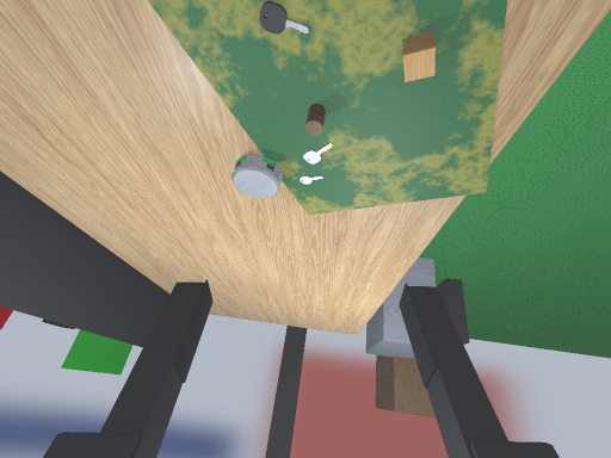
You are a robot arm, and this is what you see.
The distance between the lens and the block seen at (419, 56) is 29 centimeters.
From the viewpoint of this photo, the can seen at (257, 175) is 48 centimeters away.
The depth of the key seen at (278, 19) is 30 centimeters.
Between the spot at (300, 200) and the block seen at (419, 56), the distance is 34 centimeters.
The cylinder seen at (315, 119) lies at roughly 37 centimeters from the camera.
Relative to the camera, the spot at (343, 172) sits at a depth of 50 centimeters.
